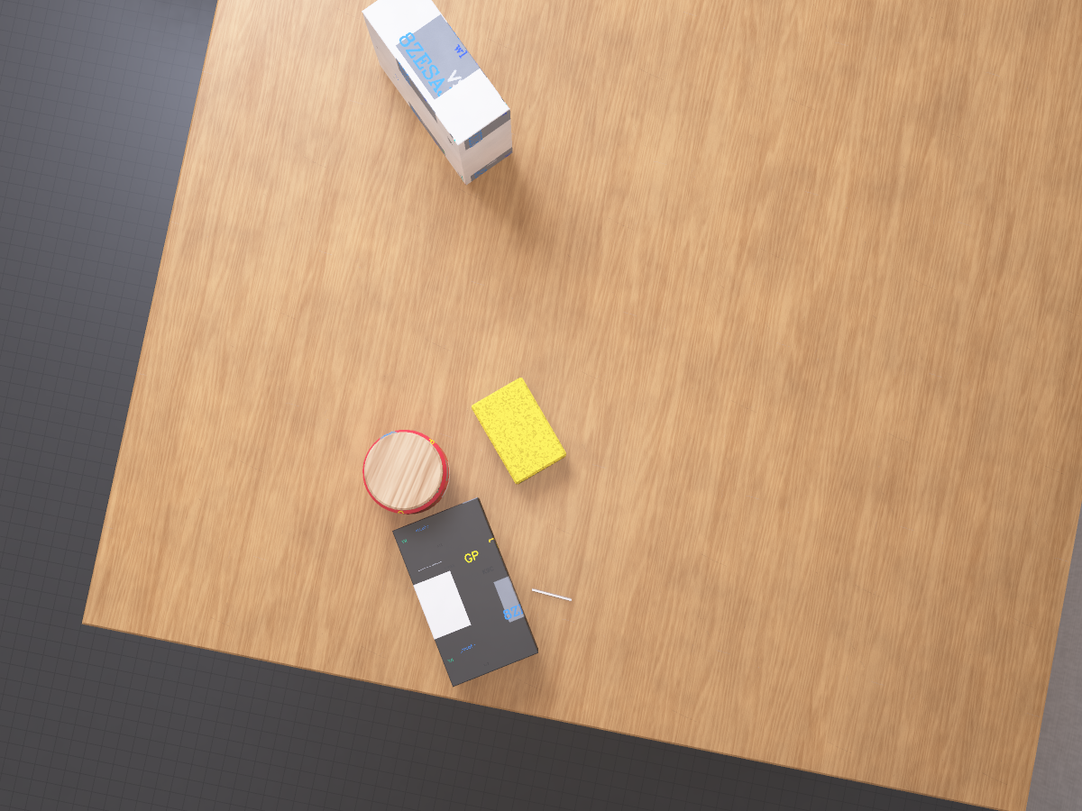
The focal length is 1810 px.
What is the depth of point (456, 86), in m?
1.70
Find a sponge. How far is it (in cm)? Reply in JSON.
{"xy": [518, 431], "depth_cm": 184.3}
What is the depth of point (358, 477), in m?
1.87
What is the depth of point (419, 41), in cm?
169.9
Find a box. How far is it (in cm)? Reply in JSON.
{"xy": [465, 591], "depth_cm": 179.9}
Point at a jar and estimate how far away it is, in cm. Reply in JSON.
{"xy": [406, 472], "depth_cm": 177.4}
